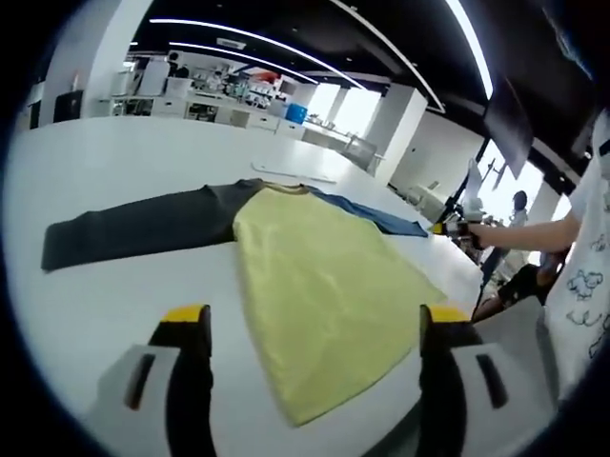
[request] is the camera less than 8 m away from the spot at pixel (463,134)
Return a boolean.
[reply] true
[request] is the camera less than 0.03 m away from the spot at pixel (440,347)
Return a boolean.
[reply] false
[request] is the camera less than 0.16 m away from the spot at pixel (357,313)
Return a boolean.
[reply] false
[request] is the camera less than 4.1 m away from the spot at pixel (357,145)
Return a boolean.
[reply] true
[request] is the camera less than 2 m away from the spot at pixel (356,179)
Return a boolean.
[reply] true
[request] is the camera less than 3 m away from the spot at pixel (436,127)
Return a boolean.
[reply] false
